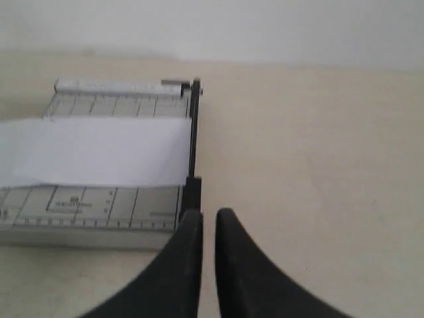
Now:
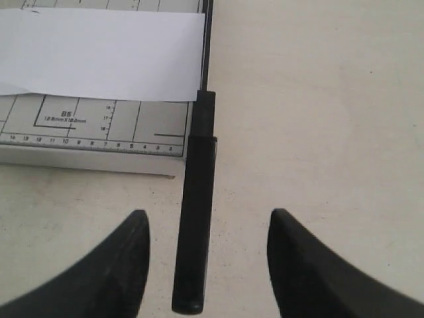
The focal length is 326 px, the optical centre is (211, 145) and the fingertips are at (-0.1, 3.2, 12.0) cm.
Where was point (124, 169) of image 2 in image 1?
[122, 245]
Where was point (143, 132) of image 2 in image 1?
[140, 212]
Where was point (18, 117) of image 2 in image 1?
[33, 204]
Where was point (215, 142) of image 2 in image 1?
[202, 216]
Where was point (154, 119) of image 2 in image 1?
[150, 201]
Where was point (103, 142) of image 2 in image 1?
[105, 222]
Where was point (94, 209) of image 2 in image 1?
[94, 284]
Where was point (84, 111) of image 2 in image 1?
[90, 197]
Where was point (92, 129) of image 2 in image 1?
[96, 211]
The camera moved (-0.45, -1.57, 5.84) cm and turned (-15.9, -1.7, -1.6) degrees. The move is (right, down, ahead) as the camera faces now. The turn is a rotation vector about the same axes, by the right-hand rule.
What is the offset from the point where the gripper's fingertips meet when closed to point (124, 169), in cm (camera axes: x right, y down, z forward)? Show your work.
Same point in image 1: (122, 245)
Lens distortion: small
Without the rotation = (122, 245) rotated by (15.9, 1.7, 1.6) degrees = (135, 149)
Shift in y = 149 - 169 = -20 px
Pixels from centre = 149 - 145 = 4 px
Depth = (focal length × move down - pixels from centre × move ahead) / shift = (326 × (-1.57) - 4 × 5.84) / (-20) = (-511.82 - 23.36) / (-20) = -535.18 / (-20) = 26.8 cm
Right of the camera = (x - centre x) × depth / focal length = (124 - 211) × 26.8 / 326 = -7.2 cm
Down from the camera = (y - centre y) × depth / focal length = (169 - 145) × 26.8 / 326 = 2.0 cm
From the fingertips = (right, down, depth) - fingertips = (-7.2, 2.0, 26.8) - (-0.1, 3.2, 12.0) = (-7.1, -1.2, 14.8) cm
Would the fingertips close on that exact spot? no
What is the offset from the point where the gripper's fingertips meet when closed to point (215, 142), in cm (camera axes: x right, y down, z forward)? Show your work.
Same point in image 1: (202, 216)
Lens distortion: small
Without the rotation = (202, 216) rotated by (15.9, 1.7, 1.6) degrees = (211, 124)
Shift in y = 124 - 142 = -18 px
Pixels from centre = 124 - 145 = -21 px
Depth = (focal length × move down - pixels from centre × move ahead) / shift = (326 × (-1.57) - (-21) × 5.84) / (-18) = (-511.82 - (-122.64)) / (-18) = -389.18 / (-18) = 21.6 cm
Right of the camera = (x - centre x) × depth / focal length = (215 - 211) × 21.6 / 326 = 0.3 cm
Down from the camera = (y - centre y) × depth / focal length = (142 - 145) × 21.6 / 326 = -0.2 cm
From the fingertips = (right, down, depth) - fingertips = (0.3, -0.2, 21.6) - (-0.1, 3.2, 12.0) = (0.4, -3.4, 9.6) cm
Would the fingertips close on that exact spot? no
